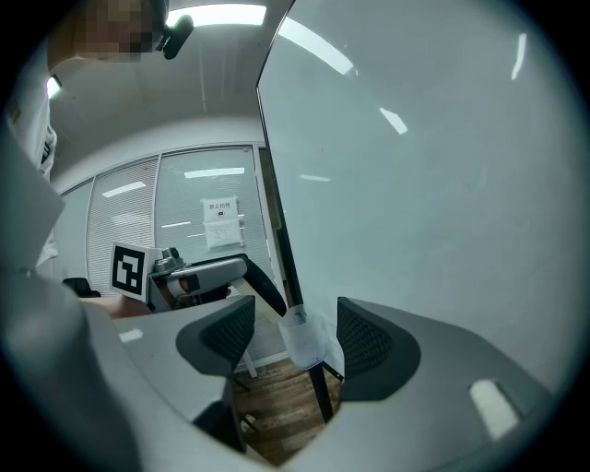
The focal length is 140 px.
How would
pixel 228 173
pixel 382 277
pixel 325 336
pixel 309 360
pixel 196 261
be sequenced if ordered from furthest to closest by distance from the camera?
pixel 228 173
pixel 196 261
pixel 325 336
pixel 309 360
pixel 382 277

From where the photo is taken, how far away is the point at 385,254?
11.4 cm

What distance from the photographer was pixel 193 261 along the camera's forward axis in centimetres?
103.4

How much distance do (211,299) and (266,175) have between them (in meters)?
1.475

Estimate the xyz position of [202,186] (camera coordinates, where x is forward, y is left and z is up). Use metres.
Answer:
(1.170, 0.904, 0.450)

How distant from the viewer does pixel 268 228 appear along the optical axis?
131.5 cm

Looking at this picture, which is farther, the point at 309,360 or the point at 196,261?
the point at 196,261

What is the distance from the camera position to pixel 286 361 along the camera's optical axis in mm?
1075

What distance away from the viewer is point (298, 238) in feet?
0.850

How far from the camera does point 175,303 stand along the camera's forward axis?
0.462ft

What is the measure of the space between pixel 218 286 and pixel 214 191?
134.0cm

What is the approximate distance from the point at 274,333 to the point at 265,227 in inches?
40.38

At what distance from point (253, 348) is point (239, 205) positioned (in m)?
1.378

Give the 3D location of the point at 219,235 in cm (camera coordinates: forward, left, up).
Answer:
(114.0, 66.7, -2.2)

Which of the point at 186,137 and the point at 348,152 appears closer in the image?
the point at 348,152

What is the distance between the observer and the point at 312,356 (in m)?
0.188

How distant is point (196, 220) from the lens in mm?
1101

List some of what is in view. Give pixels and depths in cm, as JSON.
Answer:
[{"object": "box", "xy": [303, 340], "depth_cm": 19.2}]
